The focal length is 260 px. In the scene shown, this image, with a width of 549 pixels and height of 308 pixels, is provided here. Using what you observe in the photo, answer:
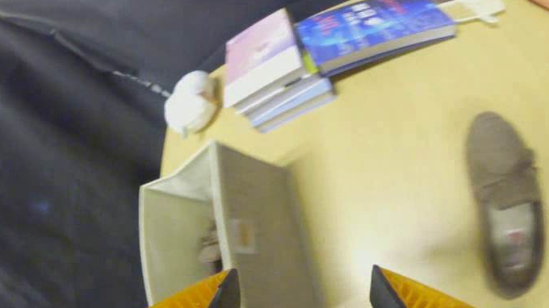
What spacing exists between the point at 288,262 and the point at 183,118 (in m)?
0.449

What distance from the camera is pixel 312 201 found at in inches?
15.48

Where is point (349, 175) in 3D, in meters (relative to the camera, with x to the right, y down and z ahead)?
(0.108, 0.035, 0.373)

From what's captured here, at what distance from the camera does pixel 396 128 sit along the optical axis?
356mm

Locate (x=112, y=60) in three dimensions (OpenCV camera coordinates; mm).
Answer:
(-602, -401, 782)

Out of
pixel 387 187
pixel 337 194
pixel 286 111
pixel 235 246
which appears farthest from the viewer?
pixel 286 111

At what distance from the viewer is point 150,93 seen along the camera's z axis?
3.084 feet

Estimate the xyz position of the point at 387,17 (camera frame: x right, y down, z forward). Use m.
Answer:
(0.187, -0.286, 0.381)

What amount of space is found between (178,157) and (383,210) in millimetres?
566

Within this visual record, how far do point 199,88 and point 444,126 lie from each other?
0.537 metres

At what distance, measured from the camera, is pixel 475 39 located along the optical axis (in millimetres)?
317

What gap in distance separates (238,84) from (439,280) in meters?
0.472

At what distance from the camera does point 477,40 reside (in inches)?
12.33

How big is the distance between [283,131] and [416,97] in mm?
245

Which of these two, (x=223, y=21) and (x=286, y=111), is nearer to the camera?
(x=286, y=111)

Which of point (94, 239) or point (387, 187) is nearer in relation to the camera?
point (387, 187)

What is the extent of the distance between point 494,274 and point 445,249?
77 mm

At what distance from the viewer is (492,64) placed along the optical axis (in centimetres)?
28.7

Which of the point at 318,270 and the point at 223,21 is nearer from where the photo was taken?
the point at 318,270

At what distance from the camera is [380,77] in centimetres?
40.8

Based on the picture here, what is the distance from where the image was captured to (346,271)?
31.5cm

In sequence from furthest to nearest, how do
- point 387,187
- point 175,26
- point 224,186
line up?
point 175,26 > point 387,187 > point 224,186

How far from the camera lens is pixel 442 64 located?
344 millimetres
